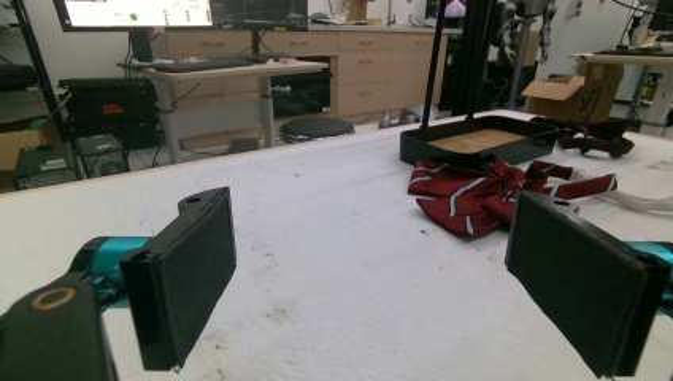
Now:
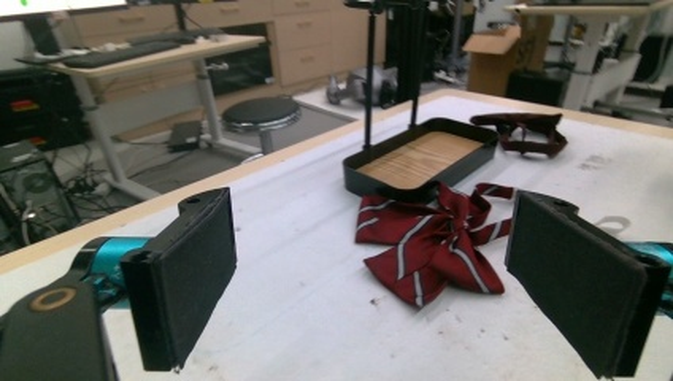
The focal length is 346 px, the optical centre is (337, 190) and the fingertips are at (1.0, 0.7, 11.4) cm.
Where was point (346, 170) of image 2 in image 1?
[403, 139]
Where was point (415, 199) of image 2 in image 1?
[469, 166]
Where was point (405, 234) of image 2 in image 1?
[458, 189]
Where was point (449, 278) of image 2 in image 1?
[503, 219]
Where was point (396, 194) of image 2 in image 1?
[451, 158]
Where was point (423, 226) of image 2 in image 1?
[475, 185]
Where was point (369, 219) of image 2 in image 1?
[423, 176]
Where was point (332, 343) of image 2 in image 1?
[382, 252]
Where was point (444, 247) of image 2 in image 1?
[498, 198]
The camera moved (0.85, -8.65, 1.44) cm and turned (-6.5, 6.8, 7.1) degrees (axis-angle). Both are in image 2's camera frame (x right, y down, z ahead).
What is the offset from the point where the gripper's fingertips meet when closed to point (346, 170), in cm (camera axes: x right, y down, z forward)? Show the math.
In image 1: (403, 139)
Lens distortion: small
Without the rotation = (403, 139) rotated by (6.5, -6.8, -7.1) degrees = (353, 94)
Shift in y = 94 − 170 = -76 px
Pixels from centre = 94 − 190 = -96 px
Depth = (focal length × move down − pixels from centre × move ahead) / shift = (346 × (-8.65) − (-96) × 1.44) / (-76) = (-2992.9 − (-138.24)) / (-76) = -2854.66 / (-76) = 37.6 cm
Right of the camera = (x − centre x) × depth / focal length = (346 − 337) × 37.6 / 346 = 1.0 cm
Down from the camera = (y − centre y) × depth / focal length = (170 − 190) × 37.6 / 346 = -2.2 cm
Offset = (right, down, depth) − fingertips = (1.0, -2.2, 37.6) − (1.0, 0.7, 11.4) = (0.0, -2.9, 26.2) cm
Would the fingertips close on that exact spot? no
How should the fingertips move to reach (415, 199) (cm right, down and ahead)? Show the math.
In image 1: (469, 166)
Lens distortion: small
Without the rotation = (469, 166) rotated by (6.5, -6.8, -7.1) degrees = (419, 114)
Shift in y = 114 − 199 = -85 px
Pixels from centre = 114 − 190 = -76 px
Depth = (focal length × move down − pixels from centre × move ahead) / shift = (346 × (-8.65) − (-76) × 1.44) / (-85) = (-2992.9 − (-109.44)) / (-85) = -2883.46 / (-85) = 33.9 cm
Right of the camera = (x − centre x) × depth / focal length = (415 − 337) × 33.9 / 346 = 7.6 cm
Down from the camera = (y − centre y) × depth / focal length = (199 − 190) × 33.9 / 346 = 0.9 cm
Offset = (right, down, depth) − fingertips = (7.6, 0.9, 33.9) − (1.0, 0.7, 11.4) = (6.6, 0.2, 22.5) cm
Would the fingertips close on that exact spot? no
